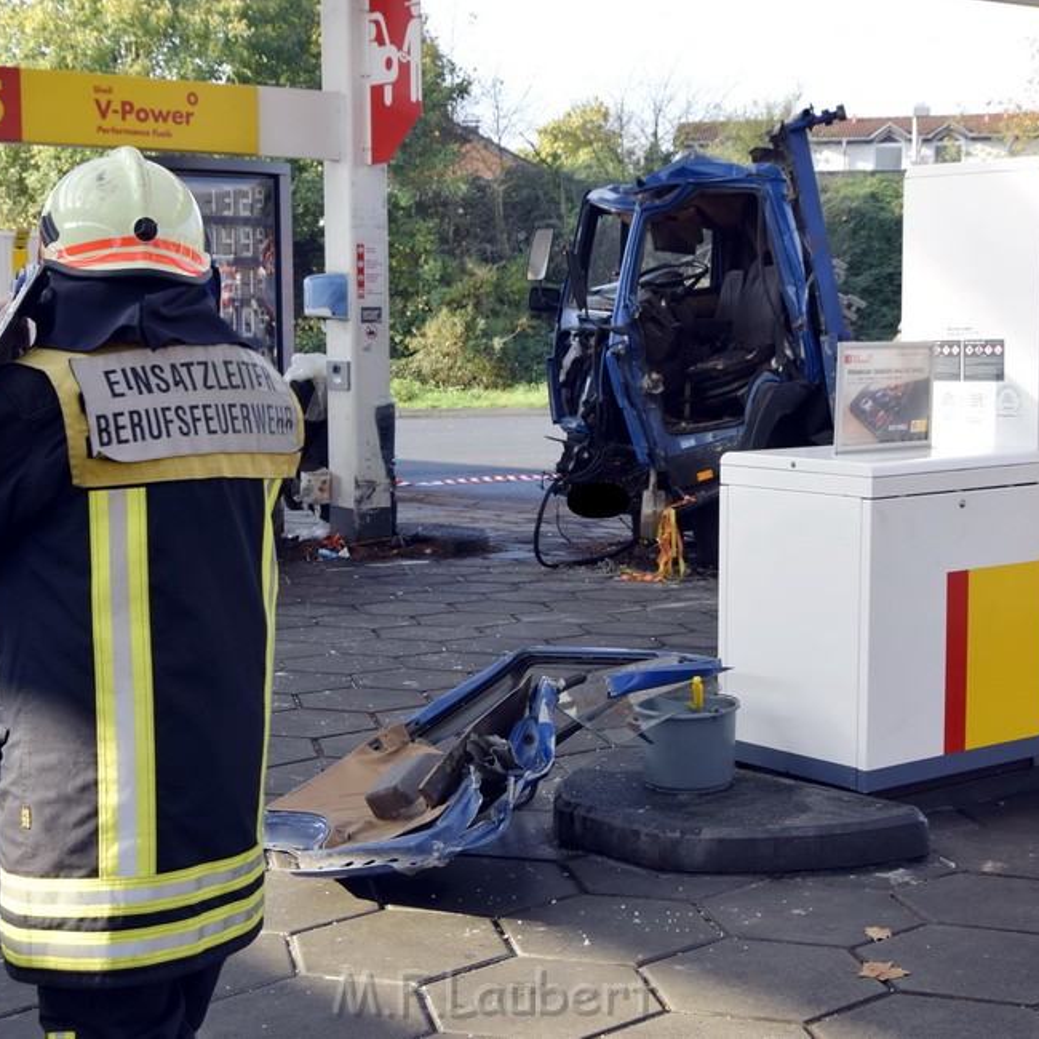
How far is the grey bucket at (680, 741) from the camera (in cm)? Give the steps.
Edges: (634, 720), (736, 720)
True size ≈ 30.2 cm
Apparent size = 736 - 634 = 102 px
Focal length ≈ 1660 px
Distance = focal length · true size / apparent size = 1660 · 30.2 / 102 = 491.5 cm
